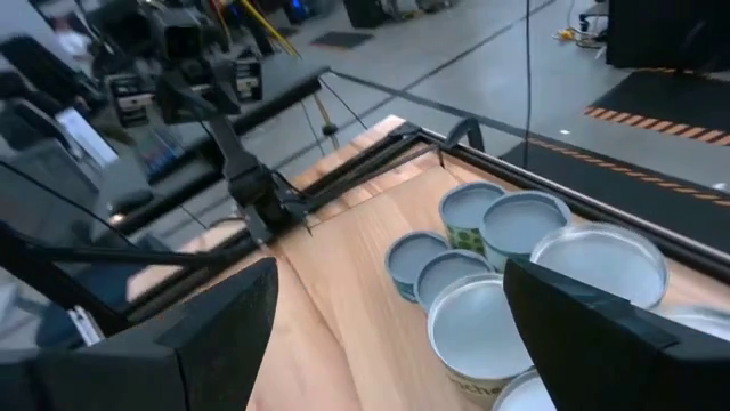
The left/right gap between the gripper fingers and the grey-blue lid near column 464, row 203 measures 8.7 centimeters to the right.
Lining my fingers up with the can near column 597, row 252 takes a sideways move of 13.1 centimeters to the right.
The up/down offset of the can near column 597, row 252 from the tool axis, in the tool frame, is 4.8 centimeters down.
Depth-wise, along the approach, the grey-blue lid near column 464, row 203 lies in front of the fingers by 23.5 centimeters.
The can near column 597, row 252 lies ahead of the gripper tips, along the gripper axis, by 10.3 centimeters.
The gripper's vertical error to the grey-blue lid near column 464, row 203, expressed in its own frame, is 6.5 centimeters down.
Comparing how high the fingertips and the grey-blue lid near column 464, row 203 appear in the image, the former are lower.
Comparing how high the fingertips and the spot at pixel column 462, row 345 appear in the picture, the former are higher.
